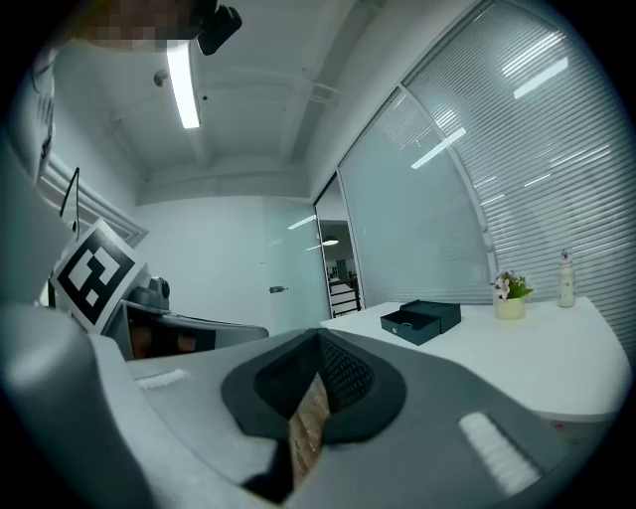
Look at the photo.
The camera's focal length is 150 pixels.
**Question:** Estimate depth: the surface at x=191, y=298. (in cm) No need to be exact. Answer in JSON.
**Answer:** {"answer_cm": 175}

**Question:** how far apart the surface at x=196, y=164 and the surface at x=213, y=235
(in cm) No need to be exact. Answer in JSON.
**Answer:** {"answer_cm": 166}

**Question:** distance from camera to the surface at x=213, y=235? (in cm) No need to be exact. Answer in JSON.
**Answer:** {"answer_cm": 204}

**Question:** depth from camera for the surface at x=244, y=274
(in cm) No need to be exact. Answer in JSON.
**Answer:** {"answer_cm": 209}

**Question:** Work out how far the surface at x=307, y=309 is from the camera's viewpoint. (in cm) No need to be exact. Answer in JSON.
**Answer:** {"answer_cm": 225}

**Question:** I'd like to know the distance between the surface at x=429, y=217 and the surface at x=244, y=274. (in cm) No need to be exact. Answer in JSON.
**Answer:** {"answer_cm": 228}

